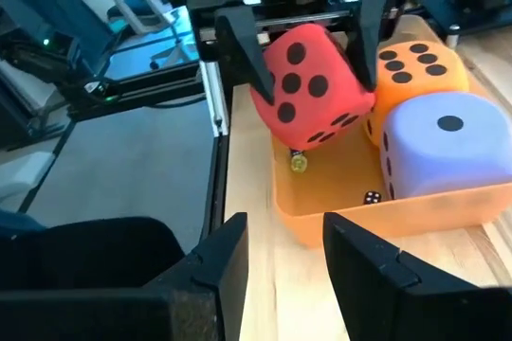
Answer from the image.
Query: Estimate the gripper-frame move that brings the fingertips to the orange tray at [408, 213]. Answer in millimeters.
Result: right: 97 mm / down: 55 mm / forward: 104 mm
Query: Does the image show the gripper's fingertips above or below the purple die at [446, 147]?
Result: below
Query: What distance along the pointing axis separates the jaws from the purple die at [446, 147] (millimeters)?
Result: 108 mm
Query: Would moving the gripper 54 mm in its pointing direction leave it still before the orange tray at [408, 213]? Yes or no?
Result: yes
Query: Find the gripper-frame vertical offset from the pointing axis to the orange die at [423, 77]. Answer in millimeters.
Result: up: 38 mm
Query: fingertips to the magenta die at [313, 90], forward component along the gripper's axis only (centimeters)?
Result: 14.4 cm
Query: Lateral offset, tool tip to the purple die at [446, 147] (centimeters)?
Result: right: 11.8 cm
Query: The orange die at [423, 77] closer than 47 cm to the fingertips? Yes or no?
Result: yes
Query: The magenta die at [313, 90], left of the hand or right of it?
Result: right
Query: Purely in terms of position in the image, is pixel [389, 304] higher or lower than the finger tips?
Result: lower
